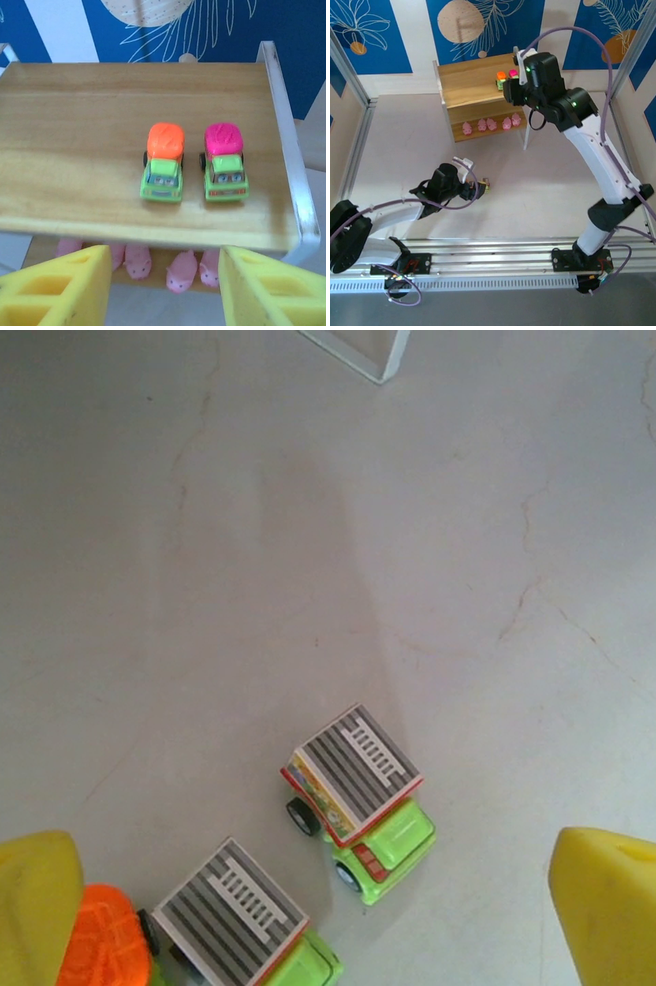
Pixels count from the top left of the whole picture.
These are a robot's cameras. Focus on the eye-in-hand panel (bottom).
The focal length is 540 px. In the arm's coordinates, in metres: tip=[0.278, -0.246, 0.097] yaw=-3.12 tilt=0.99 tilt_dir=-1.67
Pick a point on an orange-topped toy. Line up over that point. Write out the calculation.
Orange-topped toy: pixel (111, 948)
Where the gripper would land: (283, 890)
Offset right in the image ~ -0.039 m
Offset up in the image ~ -0.013 m
Image right, in the arm's axes = (cos(yaw), sin(yaw)) = (cos(-3.12), sin(-3.12)) = (-1.000, -0.022)
Image up, in the arm's axes = (-sin(yaw), cos(yaw)) = (0.022, -1.000)
Move = offset right * image right + offset up * image up = -0.039 * (-1.000, -0.022) + (-0.013) * (0.022, -1.000) = (0.039, 0.014) m
Target = tip + move = (0.278, -0.246) + (0.039, 0.014) = (0.317, -0.232) m
Distance to move = sqrt(0.039**2 + 0.014**2) = 0.041 m
Already lined up (within 0.02 m)? 0.041 >= 0.02, so no
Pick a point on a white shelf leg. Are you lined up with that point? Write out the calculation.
White shelf leg: pixel (359, 350)
Where the gripper would land: (283, 890)
Offset right in the image ~ 0.042 m
Offset up in the image ~ 0.286 m
Image right, in the arm's axes = (cos(yaw), sin(yaw)) = (cos(-3.12), sin(-3.12)) = (-1.000, -0.022)
Image up, in the arm's axes = (-sin(yaw), cos(yaw)) = (0.022, -1.000)
Move = offset right * image right + offset up * image up = 0.042 * (-1.000, -0.022) + 0.286 * (0.022, -1.000) = (-0.036, -0.287) m
Target = tip + move = (0.278, -0.246) + (-0.036, -0.287) = (0.242, -0.533) m
Distance to move = sqrt((-0.036)**2 + (-0.287)**2) = 0.289 m
Lined up (within 0.02 m)? 0.289 >= 0.02, so no
